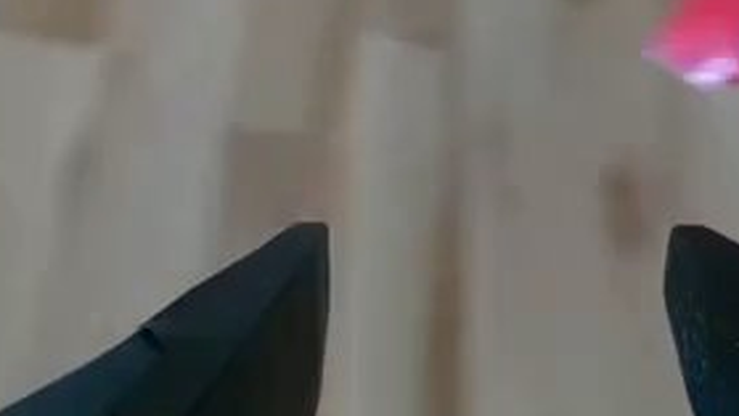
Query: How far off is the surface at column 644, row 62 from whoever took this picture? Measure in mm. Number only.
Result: 355
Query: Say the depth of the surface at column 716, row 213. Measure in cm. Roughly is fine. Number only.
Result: 33
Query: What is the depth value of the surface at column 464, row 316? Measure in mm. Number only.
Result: 288
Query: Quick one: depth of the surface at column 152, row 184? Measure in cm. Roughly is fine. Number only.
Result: 28
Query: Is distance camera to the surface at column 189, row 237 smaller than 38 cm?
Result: yep
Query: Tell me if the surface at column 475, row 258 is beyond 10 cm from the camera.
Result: yep
